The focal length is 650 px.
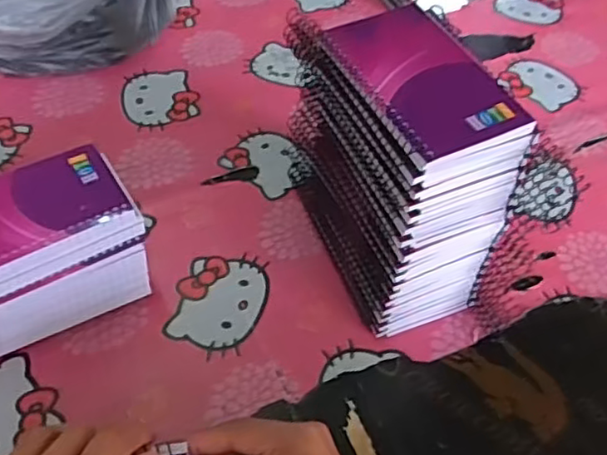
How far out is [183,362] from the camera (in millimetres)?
494

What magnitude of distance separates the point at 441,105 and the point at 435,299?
0.166 m

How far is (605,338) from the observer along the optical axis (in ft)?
1.707

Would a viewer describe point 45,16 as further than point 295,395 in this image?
Yes

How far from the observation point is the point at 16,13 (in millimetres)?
618

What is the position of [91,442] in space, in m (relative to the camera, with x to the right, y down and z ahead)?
(-0.108, 0.110, 0.343)

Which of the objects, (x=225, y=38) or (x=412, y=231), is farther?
(x=225, y=38)

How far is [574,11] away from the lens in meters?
0.795

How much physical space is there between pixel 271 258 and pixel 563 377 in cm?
25.0

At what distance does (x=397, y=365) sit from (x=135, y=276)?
0.689 feet

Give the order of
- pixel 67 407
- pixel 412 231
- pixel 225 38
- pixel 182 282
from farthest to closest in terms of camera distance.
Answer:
pixel 225 38, pixel 182 282, pixel 67 407, pixel 412 231

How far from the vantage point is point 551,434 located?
0.468 meters

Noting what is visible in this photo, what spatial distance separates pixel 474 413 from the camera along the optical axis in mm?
469

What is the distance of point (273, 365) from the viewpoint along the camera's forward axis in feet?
1.610

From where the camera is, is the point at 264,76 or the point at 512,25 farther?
the point at 512,25

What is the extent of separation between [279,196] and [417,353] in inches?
7.44

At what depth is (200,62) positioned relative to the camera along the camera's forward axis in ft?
2.307

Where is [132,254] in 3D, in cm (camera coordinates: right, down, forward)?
(-12.6, 2.0, 49.0)

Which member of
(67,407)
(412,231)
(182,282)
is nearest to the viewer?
(412,231)

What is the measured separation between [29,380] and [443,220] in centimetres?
31.6

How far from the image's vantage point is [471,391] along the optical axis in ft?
1.590

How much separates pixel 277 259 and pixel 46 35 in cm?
32.8

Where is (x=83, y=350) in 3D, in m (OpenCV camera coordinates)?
(-0.164, 0.092, 0.498)
